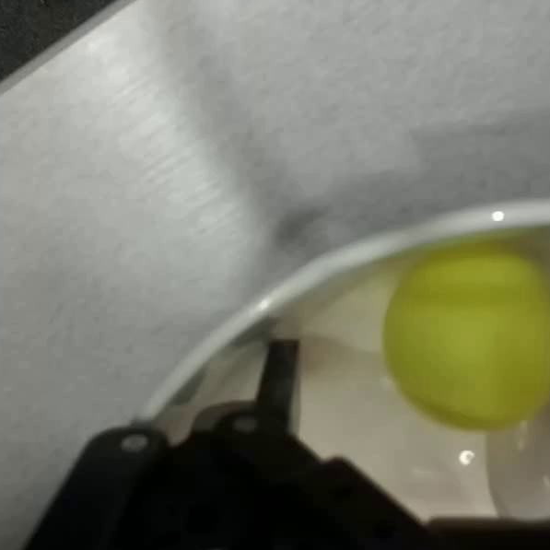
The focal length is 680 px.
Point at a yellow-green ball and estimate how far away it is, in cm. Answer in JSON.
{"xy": [477, 334], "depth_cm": 16.2}
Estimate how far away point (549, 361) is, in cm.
16.8
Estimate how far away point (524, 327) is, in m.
0.163
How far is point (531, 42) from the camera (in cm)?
16.9
